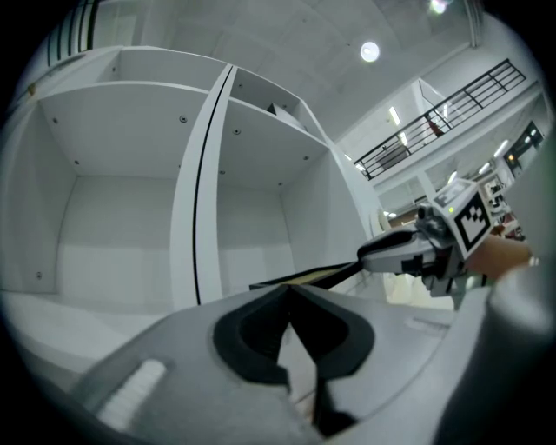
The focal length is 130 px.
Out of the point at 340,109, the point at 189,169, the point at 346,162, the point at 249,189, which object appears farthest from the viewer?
the point at 340,109

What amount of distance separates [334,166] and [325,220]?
0.446 feet

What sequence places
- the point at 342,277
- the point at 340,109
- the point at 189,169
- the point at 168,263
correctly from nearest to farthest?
1. the point at 189,169
2. the point at 342,277
3. the point at 168,263
4. the point at 340,109

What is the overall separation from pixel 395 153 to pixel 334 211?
4.418 meters

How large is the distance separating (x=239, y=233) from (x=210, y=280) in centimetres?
27.6

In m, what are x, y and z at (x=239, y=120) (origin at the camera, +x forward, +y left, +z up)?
(0.200, 0.080, 0.184)

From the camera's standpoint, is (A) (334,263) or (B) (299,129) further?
(A) (334,263)

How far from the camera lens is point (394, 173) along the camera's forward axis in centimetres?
267.9

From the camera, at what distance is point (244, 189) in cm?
40.1

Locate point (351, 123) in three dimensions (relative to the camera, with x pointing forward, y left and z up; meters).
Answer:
(3.163, -2.062, 2.918)

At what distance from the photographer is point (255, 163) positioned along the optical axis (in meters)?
0.320

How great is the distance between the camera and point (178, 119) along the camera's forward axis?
162mm

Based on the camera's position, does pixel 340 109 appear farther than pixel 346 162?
Yes

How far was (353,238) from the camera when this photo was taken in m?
0.258

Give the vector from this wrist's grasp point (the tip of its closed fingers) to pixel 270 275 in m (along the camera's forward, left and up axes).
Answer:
(0.238, 0.042, -0.101)

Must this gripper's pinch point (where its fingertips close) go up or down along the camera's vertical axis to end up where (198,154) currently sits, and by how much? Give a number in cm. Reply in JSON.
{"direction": "up", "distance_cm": 11.5}

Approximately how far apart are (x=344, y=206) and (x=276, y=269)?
25.0 cm

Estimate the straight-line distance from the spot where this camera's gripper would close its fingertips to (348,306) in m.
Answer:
0.056

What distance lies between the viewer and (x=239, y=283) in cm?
29.5

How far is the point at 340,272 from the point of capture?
15.2 cm

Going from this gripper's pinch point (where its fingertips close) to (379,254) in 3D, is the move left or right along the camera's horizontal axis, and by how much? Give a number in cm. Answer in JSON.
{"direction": "right", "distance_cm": 12.9}

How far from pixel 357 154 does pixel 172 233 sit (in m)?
5.938

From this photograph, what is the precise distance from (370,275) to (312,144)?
308 mm

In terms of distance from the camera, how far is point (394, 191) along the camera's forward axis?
319.1 centimetres

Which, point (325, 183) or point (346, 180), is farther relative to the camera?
point (325, 183)

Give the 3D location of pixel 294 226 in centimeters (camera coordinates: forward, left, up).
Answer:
(41.6, -3.6, -1.9)

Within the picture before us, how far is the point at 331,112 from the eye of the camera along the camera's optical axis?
3.424 metres
